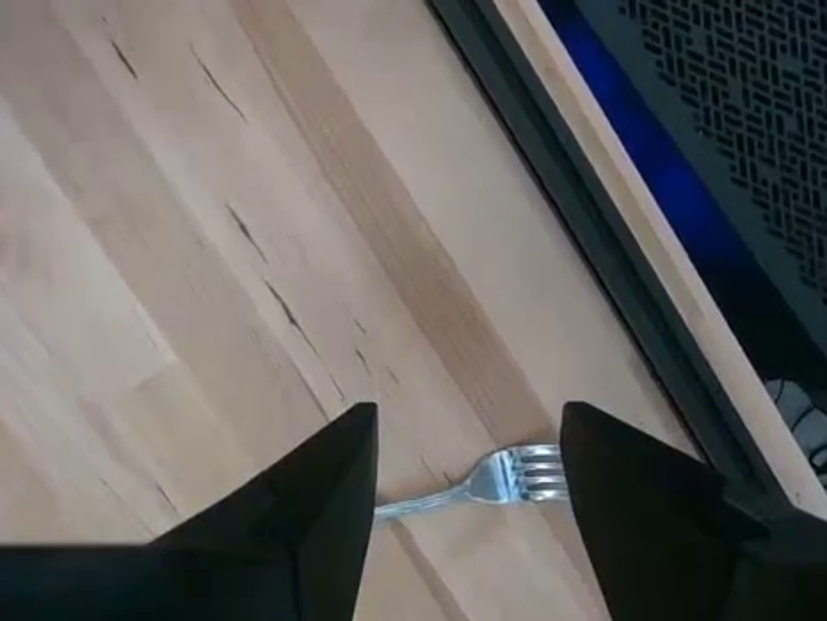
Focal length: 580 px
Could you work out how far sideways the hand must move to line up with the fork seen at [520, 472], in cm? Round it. Right: 4 centimeters
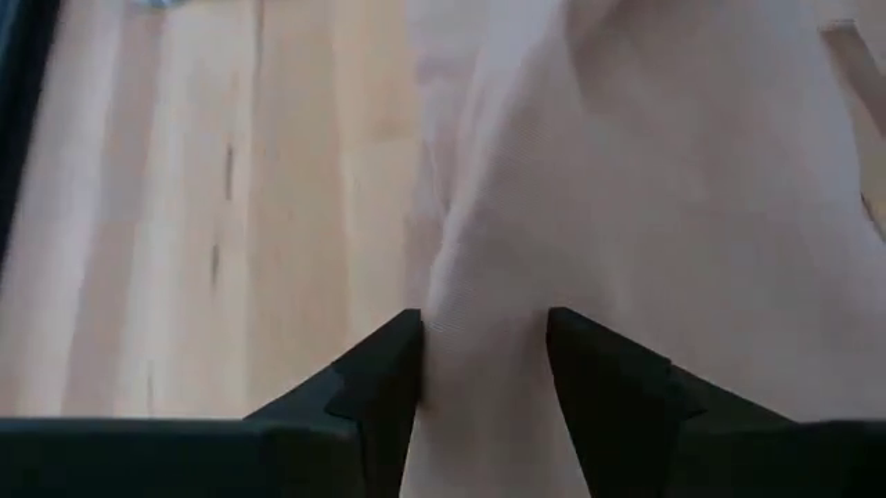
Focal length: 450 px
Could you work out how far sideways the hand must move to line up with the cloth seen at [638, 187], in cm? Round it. Right: 5 centimeters
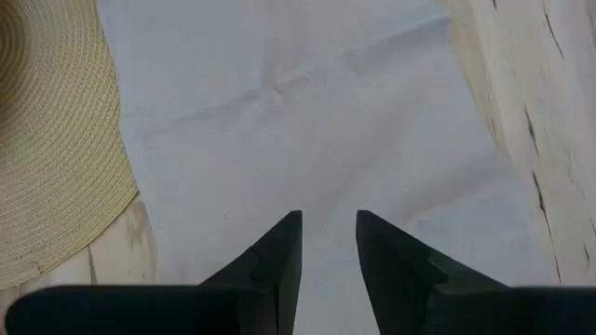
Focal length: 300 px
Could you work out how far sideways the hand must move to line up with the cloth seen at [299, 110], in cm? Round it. Left: 1 centimeter
